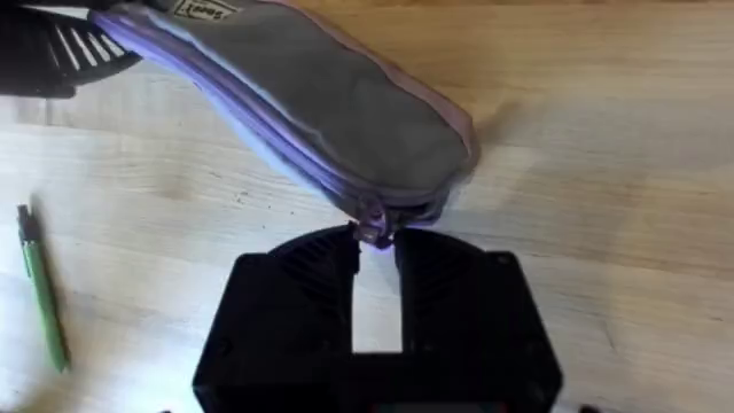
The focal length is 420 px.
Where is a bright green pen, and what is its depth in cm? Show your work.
Pixel: (31, 246)
Endpoints: (23, 206), (59, 371)
Apparent size = √((59 − 23)² + (371 − 206)²) = 169 px
True size ≈ 14.7 cm
Distance = focal length × true size / apparent size = 420 × 14.7 / 169 = 36.5 cm
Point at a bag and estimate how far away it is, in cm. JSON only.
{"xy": [345, 122], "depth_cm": 20.7}
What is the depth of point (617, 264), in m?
0.23
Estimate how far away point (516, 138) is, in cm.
24.4
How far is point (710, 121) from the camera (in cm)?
21.6
